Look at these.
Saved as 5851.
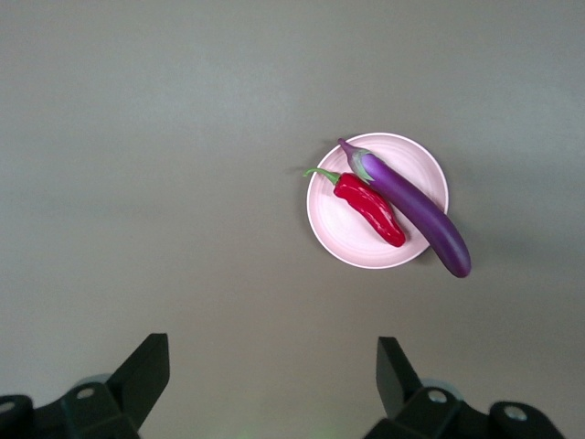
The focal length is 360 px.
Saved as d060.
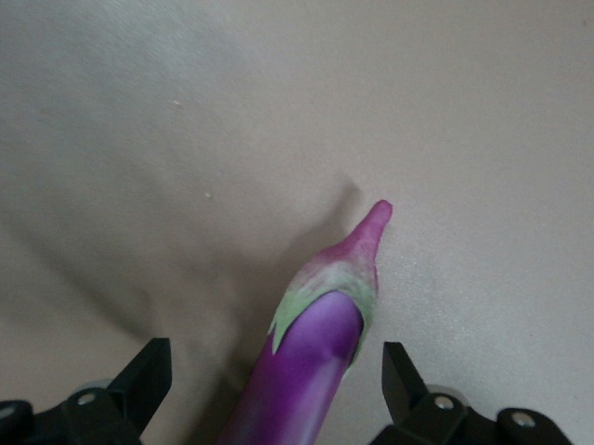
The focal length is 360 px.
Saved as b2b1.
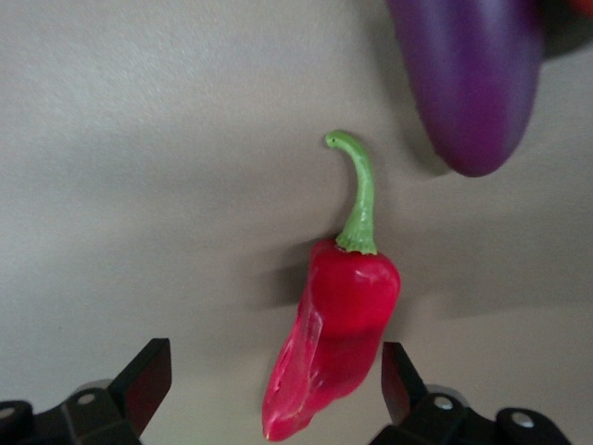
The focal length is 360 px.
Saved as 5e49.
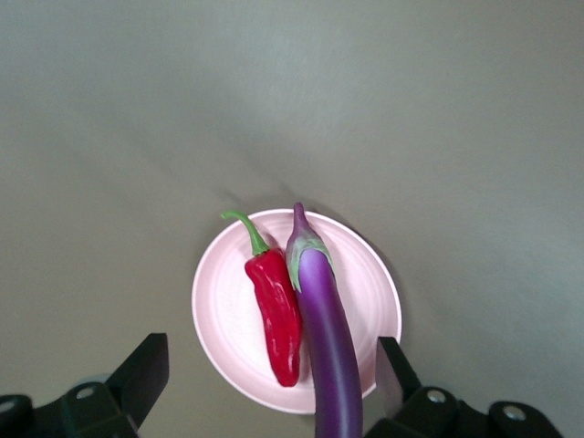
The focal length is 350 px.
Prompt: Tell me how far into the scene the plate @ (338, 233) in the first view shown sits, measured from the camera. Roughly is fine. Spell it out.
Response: Fifty-four centimetres.

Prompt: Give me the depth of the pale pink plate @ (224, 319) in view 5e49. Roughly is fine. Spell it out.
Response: Thirty-six centimetres.

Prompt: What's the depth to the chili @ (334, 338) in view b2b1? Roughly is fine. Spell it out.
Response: Fifteen centimetres.

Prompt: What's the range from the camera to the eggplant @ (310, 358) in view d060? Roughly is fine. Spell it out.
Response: Thirteen centimetres.

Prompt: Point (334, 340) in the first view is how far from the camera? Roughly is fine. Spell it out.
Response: Sixty centimetres.

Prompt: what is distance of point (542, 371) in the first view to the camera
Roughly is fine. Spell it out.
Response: Fifty-six centimetres.

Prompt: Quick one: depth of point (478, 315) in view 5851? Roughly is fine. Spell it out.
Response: Fifty-six centimetres.

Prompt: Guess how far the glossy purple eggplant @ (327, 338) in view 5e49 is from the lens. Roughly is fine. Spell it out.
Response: Twenty-nine centimetres.

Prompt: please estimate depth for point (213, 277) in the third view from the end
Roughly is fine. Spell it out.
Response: Sixteen centimetres.

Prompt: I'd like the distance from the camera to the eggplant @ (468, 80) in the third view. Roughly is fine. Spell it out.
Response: Ten centimetres.

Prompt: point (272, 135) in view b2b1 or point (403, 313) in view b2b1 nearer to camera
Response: Point (272, 135) in view b2b1.

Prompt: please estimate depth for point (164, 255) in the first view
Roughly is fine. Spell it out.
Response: Sixty centimetres.

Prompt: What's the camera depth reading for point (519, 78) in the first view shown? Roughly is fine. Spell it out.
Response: Forty-seven centimetres.

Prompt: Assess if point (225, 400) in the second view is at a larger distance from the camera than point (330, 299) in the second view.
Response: Yes.

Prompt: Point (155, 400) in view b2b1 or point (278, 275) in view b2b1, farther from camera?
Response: Point (278, 275) in view b2b1.

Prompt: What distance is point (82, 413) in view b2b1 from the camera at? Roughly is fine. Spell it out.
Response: Ten centimetres.

